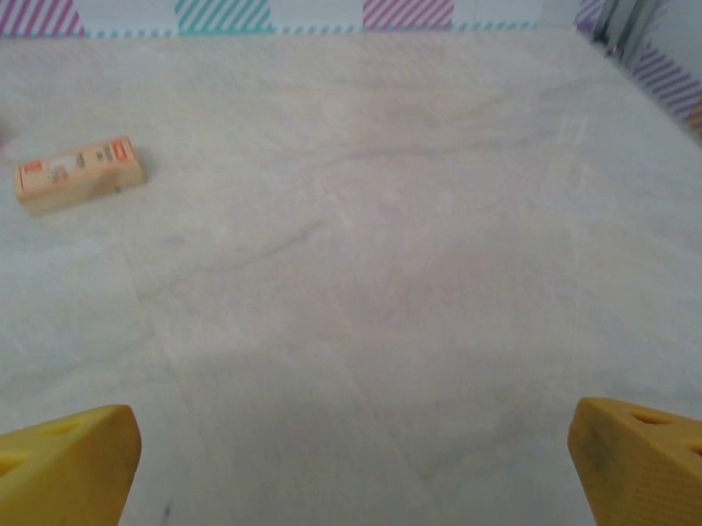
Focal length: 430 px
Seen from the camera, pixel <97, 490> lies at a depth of 3 in.
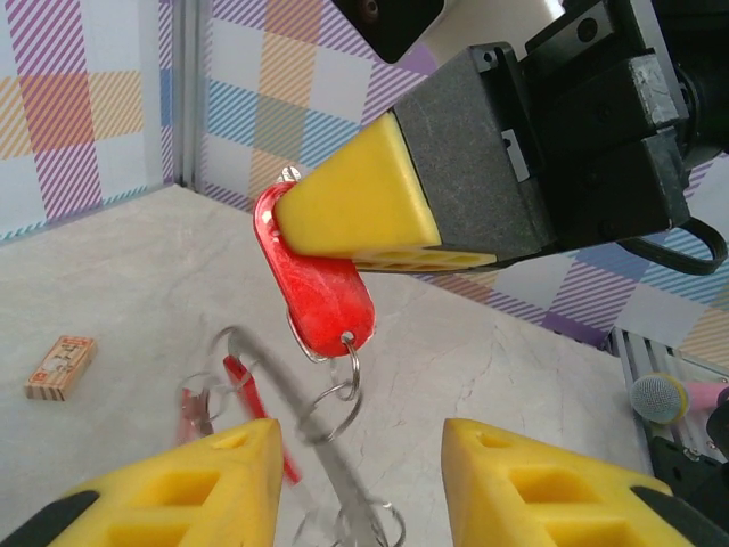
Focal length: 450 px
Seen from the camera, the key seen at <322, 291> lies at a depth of 5 in.
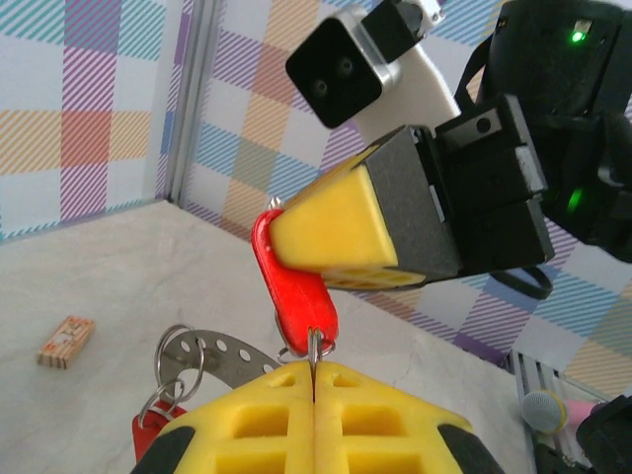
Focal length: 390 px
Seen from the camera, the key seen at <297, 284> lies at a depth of 5 in.
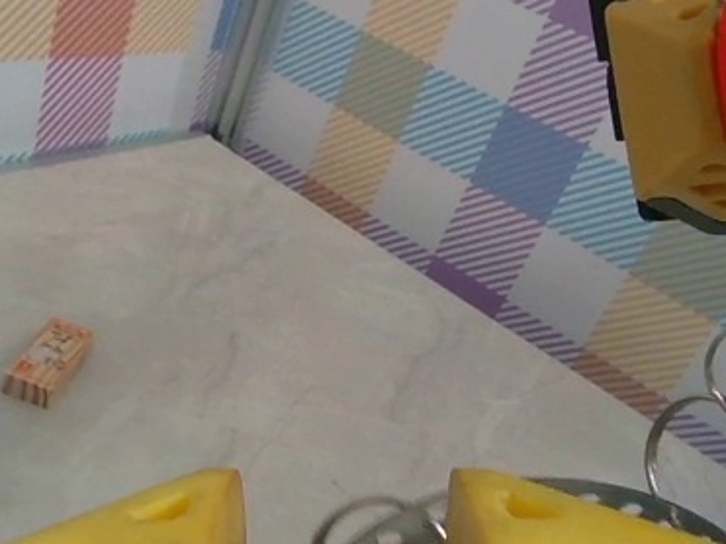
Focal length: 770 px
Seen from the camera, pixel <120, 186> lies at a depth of 26 in.
